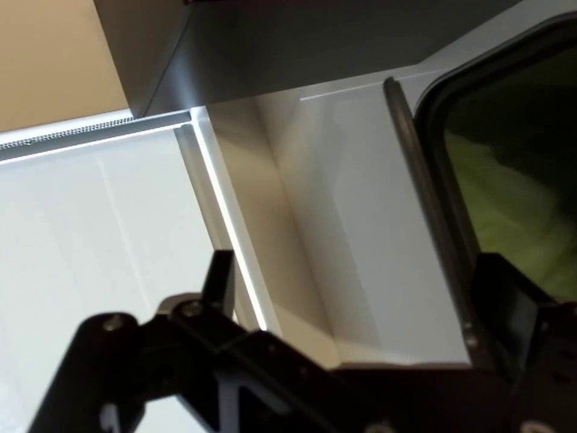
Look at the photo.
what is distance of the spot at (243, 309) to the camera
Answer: 35.6 inches
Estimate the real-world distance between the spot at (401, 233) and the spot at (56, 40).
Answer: 25.6 inches
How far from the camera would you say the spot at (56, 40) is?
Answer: 28.9 inches
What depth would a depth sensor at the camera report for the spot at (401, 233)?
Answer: 25.3 inches
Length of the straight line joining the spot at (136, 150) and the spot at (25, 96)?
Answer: 8.1 inches
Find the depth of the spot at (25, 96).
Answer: 27.8 inches
